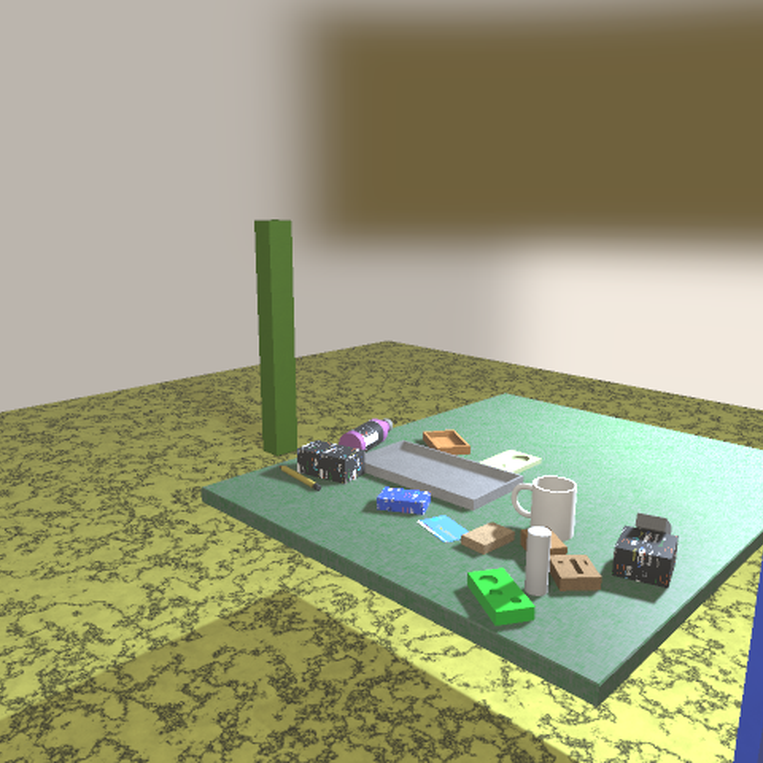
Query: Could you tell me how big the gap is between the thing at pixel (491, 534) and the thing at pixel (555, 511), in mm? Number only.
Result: 37
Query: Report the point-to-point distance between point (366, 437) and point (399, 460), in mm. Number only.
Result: 82
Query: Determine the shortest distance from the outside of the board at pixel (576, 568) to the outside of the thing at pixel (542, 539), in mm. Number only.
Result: 16
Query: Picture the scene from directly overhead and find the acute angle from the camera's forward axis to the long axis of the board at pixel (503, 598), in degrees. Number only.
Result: 14
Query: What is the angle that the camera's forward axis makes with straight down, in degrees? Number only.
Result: 76
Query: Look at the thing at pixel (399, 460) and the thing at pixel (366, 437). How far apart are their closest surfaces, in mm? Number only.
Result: 13
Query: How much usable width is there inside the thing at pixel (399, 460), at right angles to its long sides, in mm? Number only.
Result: 145
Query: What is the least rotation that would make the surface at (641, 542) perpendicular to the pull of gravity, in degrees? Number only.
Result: 0
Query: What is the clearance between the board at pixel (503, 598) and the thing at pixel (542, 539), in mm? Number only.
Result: 18
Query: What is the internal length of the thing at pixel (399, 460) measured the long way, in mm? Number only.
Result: 288
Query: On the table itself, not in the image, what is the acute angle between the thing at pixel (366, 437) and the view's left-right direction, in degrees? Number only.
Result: 62
